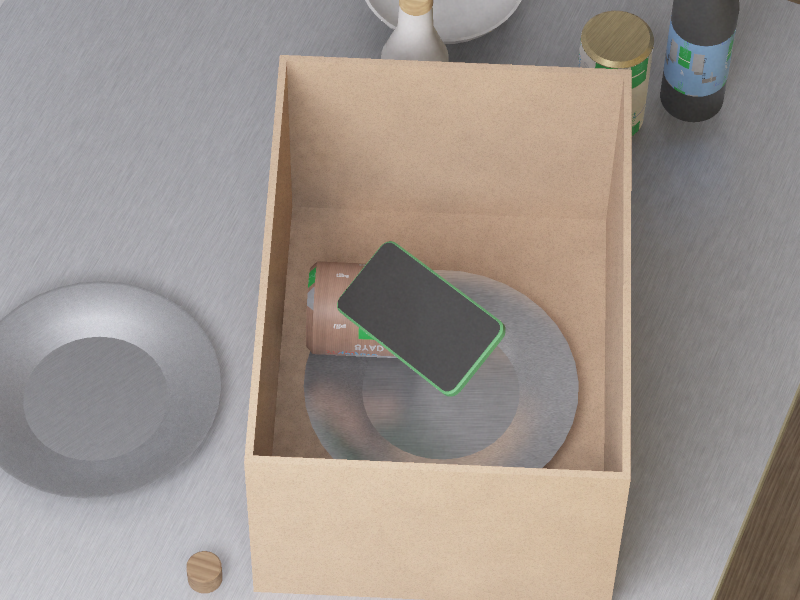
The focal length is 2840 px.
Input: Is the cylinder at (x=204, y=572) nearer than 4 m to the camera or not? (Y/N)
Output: Y
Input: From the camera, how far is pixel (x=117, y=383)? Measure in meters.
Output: about 2.49 m
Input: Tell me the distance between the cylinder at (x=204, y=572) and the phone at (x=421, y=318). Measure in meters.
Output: about 0.28 m
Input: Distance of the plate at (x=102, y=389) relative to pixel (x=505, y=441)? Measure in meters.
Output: about 0.36 m
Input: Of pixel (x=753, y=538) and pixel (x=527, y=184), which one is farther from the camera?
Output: pixel (x=753, y=538)
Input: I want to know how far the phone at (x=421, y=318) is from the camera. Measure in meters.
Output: about 2.37 m
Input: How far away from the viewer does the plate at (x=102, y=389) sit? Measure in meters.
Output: about 2.49 m
